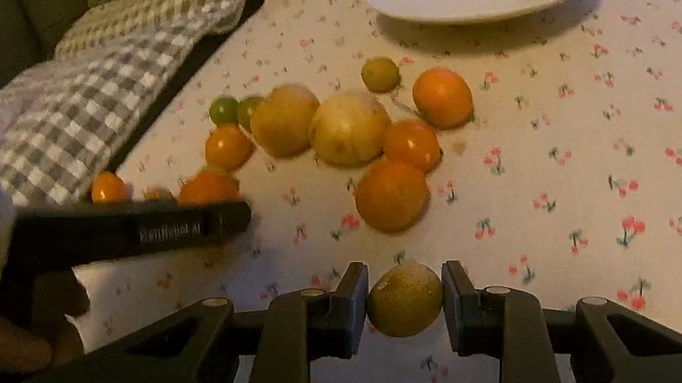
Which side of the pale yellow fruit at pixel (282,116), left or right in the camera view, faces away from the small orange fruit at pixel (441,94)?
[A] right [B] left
[B] left
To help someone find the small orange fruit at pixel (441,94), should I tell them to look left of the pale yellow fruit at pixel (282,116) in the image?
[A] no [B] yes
[A] no
